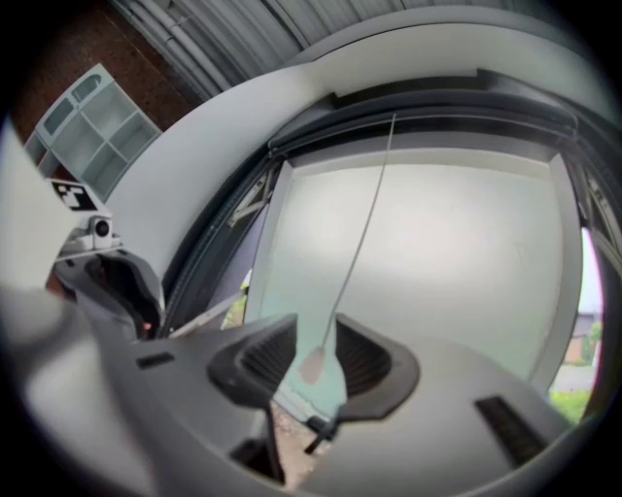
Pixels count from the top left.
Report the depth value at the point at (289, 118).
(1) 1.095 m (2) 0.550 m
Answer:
(2) 0.550 m
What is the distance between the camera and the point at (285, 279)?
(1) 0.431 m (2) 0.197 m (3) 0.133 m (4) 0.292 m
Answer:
(1) 0.431 m
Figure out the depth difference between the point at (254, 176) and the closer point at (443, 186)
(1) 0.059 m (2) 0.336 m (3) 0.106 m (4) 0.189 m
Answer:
(4) 0.189 m
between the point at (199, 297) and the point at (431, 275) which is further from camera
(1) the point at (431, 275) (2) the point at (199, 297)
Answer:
(2) the point at (199, 297)
